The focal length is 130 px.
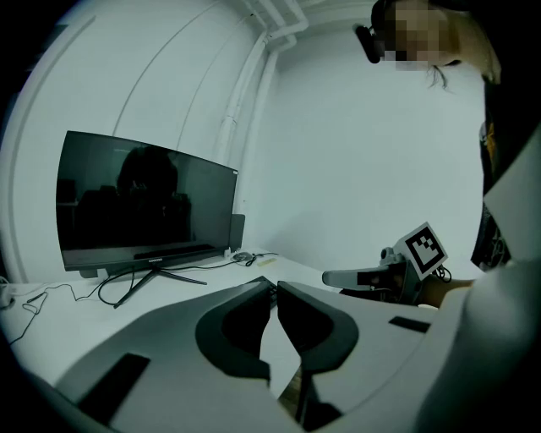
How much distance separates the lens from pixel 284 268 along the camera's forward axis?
2.309 feet

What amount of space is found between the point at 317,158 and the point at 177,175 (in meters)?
0.745

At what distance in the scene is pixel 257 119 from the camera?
31.60 inches

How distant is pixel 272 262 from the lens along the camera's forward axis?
0.755m

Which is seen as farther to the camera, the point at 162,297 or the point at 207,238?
the point at 207,238

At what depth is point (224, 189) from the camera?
51.5cm

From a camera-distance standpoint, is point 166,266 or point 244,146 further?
point 244,146

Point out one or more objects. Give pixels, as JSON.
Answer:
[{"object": "keyboard", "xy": [272, 293]}]

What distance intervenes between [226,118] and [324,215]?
802mm

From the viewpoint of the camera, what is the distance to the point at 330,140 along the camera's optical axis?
0.681 metres

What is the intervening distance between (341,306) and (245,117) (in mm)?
1088

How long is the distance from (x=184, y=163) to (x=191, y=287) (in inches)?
17.57

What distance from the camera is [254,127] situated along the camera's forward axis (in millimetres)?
803

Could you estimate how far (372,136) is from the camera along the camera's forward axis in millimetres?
540

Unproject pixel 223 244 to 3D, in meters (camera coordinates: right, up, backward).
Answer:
(-0.224, -0.124, -0.561)

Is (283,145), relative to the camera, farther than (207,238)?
Yes

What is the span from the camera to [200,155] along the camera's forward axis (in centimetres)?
61.5

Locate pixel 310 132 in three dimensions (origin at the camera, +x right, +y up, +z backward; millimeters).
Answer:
(261, 581, -754)
